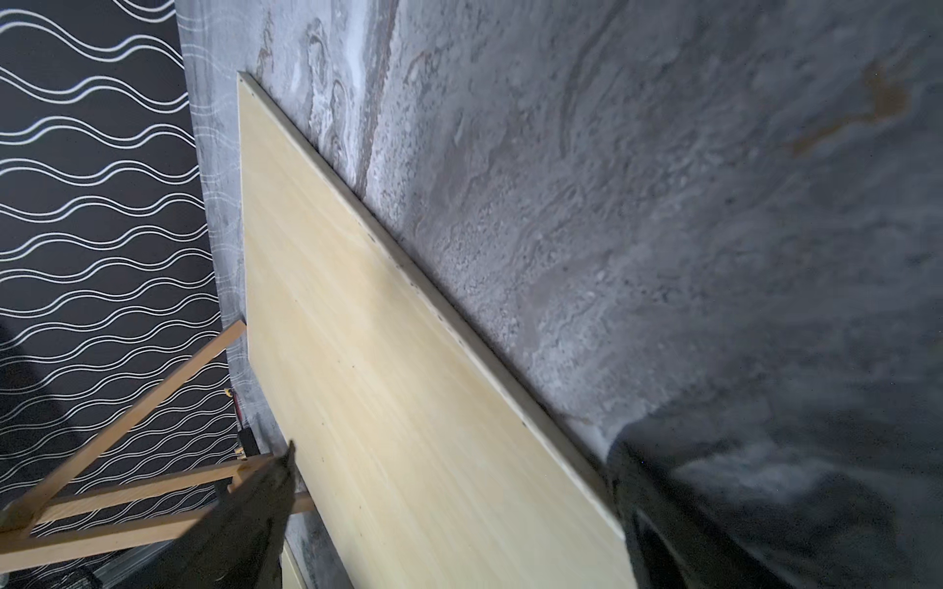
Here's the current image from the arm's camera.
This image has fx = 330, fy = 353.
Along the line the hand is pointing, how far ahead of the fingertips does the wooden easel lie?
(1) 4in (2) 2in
1
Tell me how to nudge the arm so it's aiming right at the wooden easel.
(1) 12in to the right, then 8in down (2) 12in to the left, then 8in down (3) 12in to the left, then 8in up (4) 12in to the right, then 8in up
2
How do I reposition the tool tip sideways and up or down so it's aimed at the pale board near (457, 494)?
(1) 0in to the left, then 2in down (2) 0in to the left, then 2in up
1
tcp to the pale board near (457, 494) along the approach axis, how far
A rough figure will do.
1in
